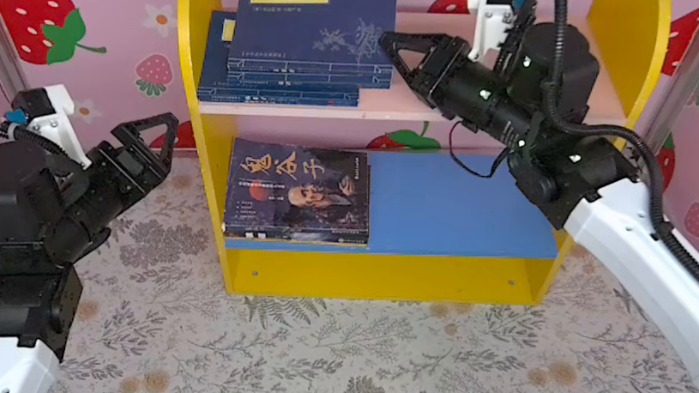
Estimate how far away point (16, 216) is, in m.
0.488
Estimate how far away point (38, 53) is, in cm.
109.7
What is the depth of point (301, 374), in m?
0.945
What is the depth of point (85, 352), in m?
0.971
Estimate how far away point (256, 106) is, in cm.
71.7
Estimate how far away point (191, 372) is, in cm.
94.8
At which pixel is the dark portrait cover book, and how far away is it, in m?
(277, 190), 0.933 m
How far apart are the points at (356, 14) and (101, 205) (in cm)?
34.8
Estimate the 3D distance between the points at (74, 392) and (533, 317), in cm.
72.4
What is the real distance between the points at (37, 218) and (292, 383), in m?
0.532
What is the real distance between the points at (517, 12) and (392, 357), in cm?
54.2
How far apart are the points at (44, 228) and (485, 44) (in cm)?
46.2
